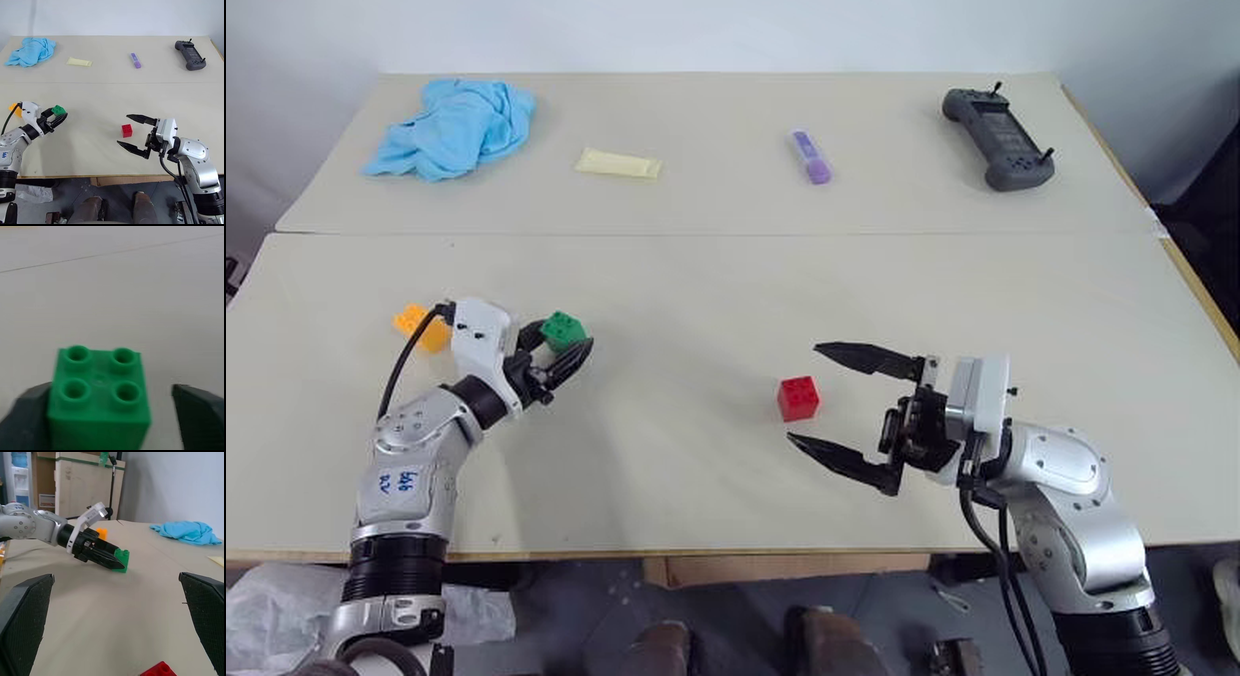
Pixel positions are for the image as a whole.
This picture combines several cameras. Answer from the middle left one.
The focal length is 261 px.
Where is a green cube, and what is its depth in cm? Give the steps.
Pixel: (98, 406)
Opposite edges: (48, 408), (150, 412)
Span in the image = sqrt((150 - 48)^2 + (412 - 408)^2) = 102 px
Real span ≈ 3.2 cm
Distance from the camera = focal length * real span / span in the image = 261 * 3.2 / 102 = 8.2 cm
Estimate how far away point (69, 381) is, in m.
0.08
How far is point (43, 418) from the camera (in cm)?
8.0
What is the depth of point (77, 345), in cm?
9.4
